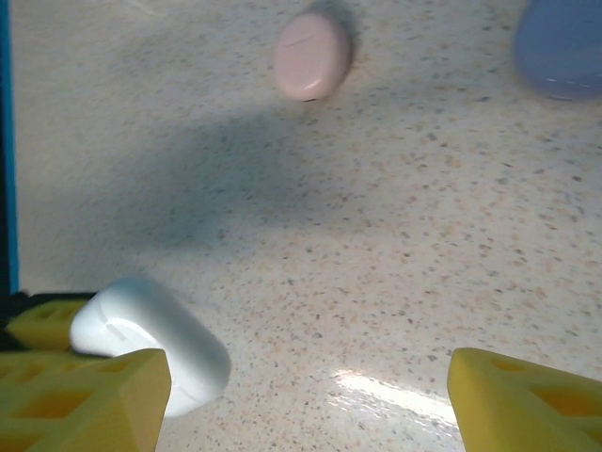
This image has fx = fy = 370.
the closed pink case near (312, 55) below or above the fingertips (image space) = Above.
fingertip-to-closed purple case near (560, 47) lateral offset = Right 0.09 m.
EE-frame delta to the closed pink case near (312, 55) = Right 0.00 m, up 0.07 m, forward 0.15 m.
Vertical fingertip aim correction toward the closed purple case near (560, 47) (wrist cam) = Up.
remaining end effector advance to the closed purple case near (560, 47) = 0.09 m.
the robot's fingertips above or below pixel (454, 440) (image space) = Above.
